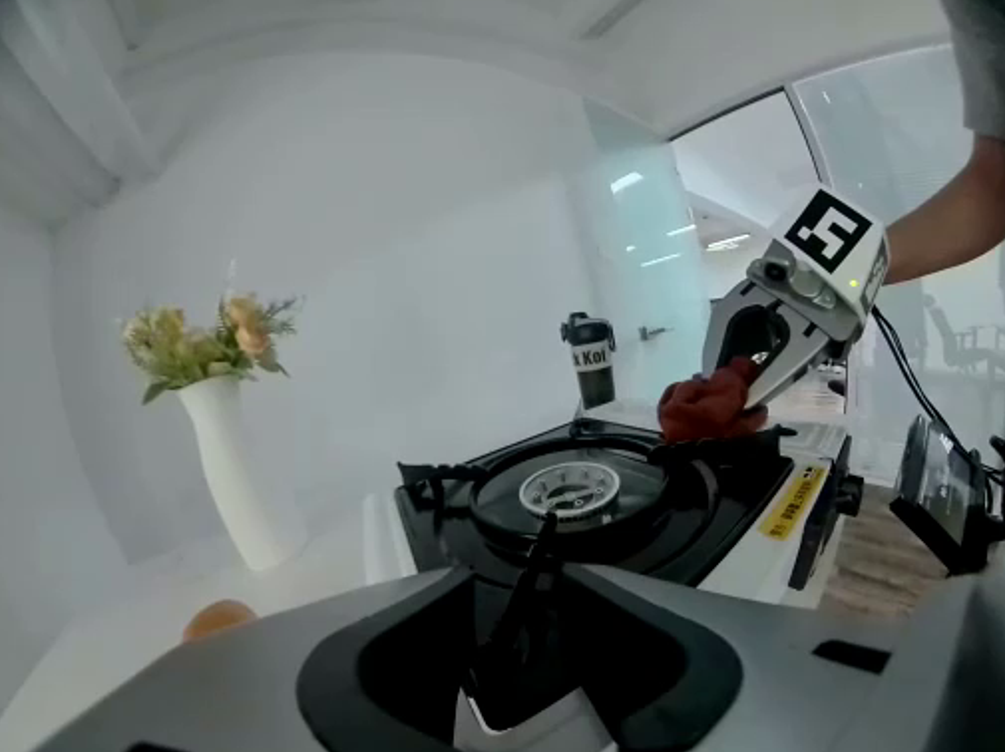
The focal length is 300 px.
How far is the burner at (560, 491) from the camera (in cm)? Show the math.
Real span ≈ 6.6 cm
Opposite edges: (518, 491), (617, 491)
Span in the image = 617 − 518 = 99 px
Distance from the camera = focal length × real span / span in the image = 300 × 6.6 / 99 = 20.0 cm
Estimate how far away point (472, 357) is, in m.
1.098
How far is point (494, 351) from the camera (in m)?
1.141
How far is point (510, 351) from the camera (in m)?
1.173
